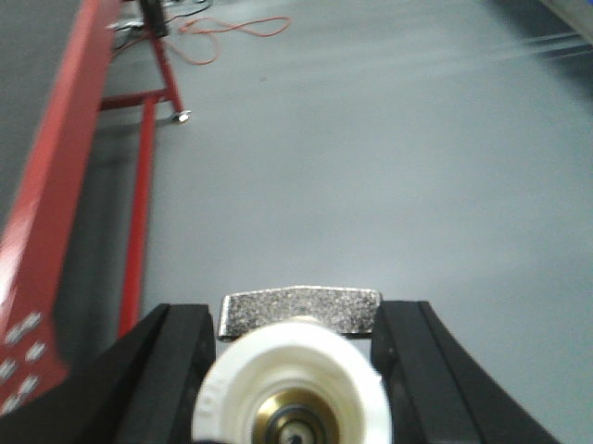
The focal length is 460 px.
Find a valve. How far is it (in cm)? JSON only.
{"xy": [292, 383], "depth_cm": 12.2}
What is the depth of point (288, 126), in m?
1.792
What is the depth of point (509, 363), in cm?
115.7
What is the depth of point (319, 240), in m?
1.439
